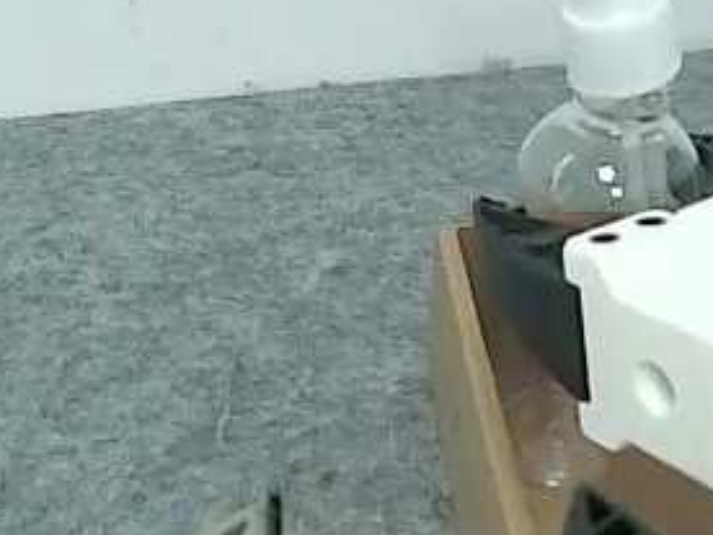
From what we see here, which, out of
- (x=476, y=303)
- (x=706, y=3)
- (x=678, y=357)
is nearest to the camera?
(x=678, y=357)

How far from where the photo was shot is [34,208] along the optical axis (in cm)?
46.1

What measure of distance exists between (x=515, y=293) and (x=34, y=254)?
0.242 m

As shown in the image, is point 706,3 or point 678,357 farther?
point 706,3

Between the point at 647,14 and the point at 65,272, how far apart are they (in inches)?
9.57

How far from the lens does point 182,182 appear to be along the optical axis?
473mm

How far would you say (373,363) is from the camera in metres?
0.384

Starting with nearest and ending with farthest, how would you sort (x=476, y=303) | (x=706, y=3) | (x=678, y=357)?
(x=678, y=357) → (x=476, y=303) → (x=706, y=3)

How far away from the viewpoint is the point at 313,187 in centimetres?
46.9

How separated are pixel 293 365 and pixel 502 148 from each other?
0.158m

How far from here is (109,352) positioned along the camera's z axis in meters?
0.392

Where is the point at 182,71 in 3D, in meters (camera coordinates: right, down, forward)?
(-0.079, -0.089, 0.544)

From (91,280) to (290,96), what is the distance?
0.145m

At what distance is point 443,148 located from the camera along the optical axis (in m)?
0.491

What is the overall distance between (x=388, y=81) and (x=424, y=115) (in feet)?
0.113

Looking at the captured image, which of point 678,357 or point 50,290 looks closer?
point 678,357

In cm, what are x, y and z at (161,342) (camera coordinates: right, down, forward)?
(-6.6, 2.5, 39.6)

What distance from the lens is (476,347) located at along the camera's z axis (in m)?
0.286

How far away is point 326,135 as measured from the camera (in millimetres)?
499

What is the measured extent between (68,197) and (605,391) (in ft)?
0.980

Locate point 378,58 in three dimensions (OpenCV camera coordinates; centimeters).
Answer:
(1.1, -9.8, 55.5)

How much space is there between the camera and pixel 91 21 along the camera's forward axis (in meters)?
0.526
